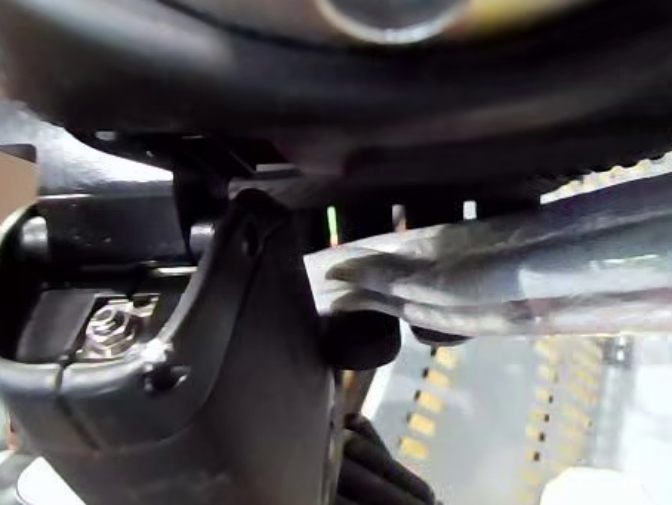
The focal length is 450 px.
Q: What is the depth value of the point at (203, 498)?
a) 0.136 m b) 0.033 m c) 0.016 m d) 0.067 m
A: d)
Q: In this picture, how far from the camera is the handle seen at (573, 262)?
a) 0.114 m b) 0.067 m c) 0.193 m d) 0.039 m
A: b)
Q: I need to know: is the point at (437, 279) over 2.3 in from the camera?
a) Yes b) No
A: a)
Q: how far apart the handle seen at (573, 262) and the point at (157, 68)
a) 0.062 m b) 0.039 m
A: a)
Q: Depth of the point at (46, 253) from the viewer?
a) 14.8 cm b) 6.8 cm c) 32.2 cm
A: b)
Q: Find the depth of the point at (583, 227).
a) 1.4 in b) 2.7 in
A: b)
